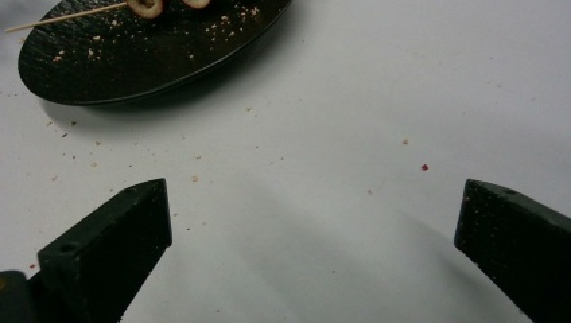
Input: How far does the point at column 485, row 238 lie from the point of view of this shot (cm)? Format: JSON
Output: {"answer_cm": 7.7}
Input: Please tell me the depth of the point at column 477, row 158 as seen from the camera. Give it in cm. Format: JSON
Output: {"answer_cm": 12.4}
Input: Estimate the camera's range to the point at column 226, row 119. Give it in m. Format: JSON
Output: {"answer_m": 0.165}
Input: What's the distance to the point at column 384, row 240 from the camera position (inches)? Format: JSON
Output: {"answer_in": 4.4}
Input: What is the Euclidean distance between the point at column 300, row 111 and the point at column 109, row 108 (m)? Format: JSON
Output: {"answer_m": 0.128}
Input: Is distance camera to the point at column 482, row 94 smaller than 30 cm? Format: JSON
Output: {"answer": true}
